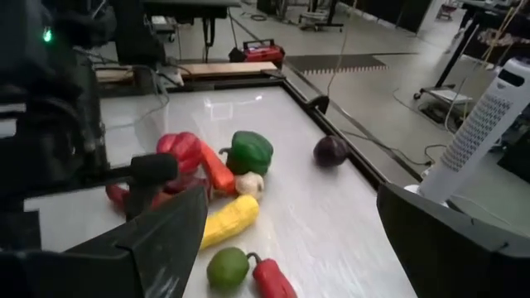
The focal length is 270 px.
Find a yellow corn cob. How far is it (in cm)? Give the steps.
Location: (234, 218)
Opposite edges: (219, 210), (234, 234)
Apparent span = sqrt((234 - 219)^2 + (234 - 210)^2) = 28 px
Actual span: about 3.9 cm
Depth = focal length * actual span / apparent span = 270 * 3.9 / 28 = 37.6 cm
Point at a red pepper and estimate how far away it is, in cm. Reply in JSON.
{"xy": [275, 286], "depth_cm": 31.3}
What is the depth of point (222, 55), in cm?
323.0
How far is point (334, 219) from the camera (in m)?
0.44
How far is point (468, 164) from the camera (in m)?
1.49
